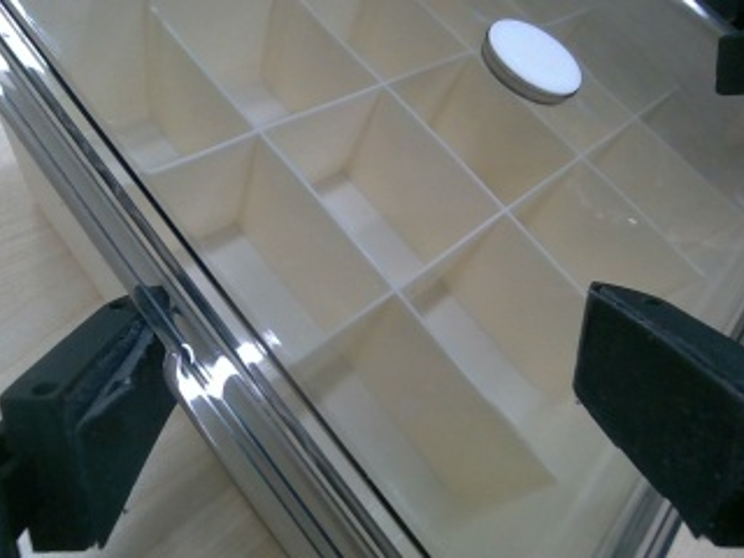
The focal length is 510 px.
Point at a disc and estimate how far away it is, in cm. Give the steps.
Location: (533, 59)
Edges: (487, 33), (574, 91)
Size in the image = √((574 − 487)² + (91 − 33)²) = 105 px
Actual size ≈ 3.3 cm
Distance from the camera = focal length × actual size ÷ size in the image = 510 × 3.3 ÷ 105 = 16.0 cm
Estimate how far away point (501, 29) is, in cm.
16.3
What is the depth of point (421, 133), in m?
0.177
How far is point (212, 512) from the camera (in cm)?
14.2
